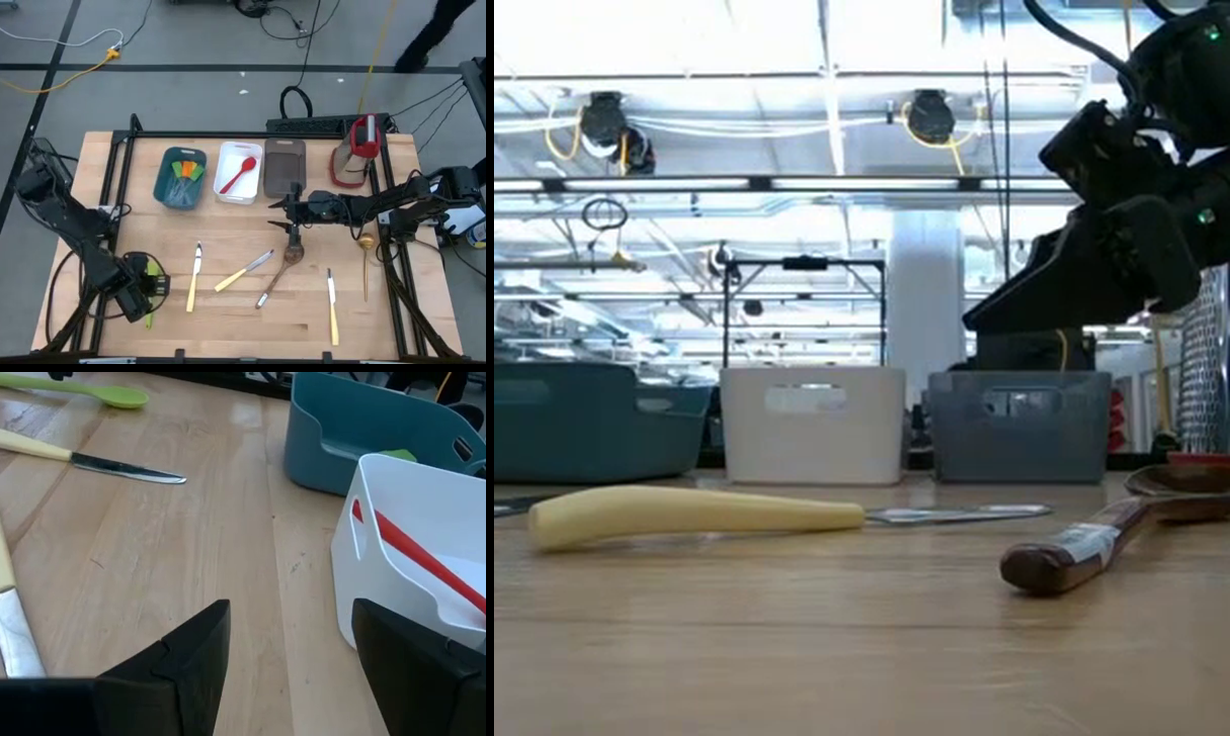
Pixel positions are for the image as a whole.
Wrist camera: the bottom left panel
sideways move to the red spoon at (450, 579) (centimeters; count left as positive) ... -14
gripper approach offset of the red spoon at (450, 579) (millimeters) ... 143
